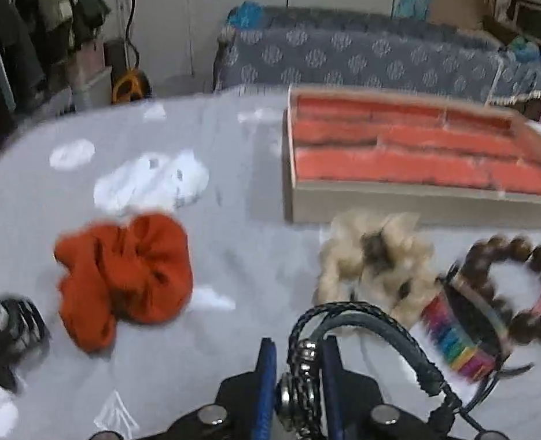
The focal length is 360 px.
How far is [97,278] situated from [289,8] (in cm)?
337.9

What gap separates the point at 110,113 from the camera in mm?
463

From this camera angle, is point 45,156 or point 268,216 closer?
point 268,216

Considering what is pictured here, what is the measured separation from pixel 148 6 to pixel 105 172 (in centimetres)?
335.7

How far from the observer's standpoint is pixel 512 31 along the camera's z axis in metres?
2.35

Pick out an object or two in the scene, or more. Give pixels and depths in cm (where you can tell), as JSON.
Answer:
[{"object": "tray", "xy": [441, 209], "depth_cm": 24.7}, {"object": "dark blue braided bracelet", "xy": [403, 331]}, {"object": "cream fluffy scrunchie", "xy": [377, 256], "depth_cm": 20.9}, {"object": "orange scrunchie", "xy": [128, 273], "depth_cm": 17.0}]

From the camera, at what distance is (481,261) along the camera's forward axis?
8.18 inches

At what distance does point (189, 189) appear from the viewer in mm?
299

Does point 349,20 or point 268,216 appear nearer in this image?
point 268,216

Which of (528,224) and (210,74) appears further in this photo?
(210,74)

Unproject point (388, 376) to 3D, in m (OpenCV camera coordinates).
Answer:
(0.060, 0.079, 0.162)

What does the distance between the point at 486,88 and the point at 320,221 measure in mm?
1704

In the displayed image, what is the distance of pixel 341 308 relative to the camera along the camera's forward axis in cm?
13.7

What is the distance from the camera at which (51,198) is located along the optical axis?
0.30 metres

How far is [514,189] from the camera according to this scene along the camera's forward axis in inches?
12.04

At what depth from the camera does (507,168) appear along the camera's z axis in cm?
34.1

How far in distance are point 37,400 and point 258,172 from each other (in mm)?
254

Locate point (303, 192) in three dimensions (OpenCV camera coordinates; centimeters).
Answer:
(2.3, -1.9, 24.4)
